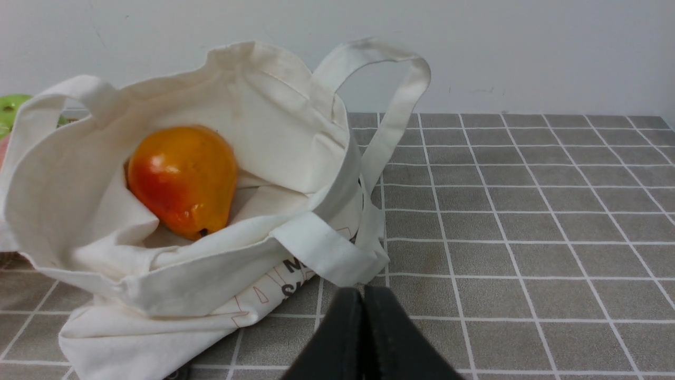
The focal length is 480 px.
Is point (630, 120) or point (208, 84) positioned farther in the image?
point (630, 120)

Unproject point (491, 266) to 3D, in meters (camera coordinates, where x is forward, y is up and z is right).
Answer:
(0.359, -0.054, 0.115)

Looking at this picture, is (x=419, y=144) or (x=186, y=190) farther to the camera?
(x=419, y=144)

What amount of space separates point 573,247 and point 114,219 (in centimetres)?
34.9

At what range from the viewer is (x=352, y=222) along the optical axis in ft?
1.071

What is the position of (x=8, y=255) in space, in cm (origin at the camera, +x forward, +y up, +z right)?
(34.9, -4.5, -24.0)

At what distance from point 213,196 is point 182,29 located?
25.8 cm

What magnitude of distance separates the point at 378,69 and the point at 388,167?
13.6cm

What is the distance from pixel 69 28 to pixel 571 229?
21.47 inches

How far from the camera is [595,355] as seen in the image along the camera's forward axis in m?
0.299

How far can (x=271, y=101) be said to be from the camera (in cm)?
37.2

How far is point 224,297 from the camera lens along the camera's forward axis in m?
0.272

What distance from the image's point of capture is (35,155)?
11.96 inches

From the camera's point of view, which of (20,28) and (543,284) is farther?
(20,28)

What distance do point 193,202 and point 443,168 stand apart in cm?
24.5

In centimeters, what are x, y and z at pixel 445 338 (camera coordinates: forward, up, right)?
(30.4, -9.1, 6.8)

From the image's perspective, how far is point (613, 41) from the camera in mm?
515

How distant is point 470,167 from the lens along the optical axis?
0.475 metres

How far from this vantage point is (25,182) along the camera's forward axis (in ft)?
0.976

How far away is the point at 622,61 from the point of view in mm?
532

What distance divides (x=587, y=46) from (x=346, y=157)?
0.381 meters
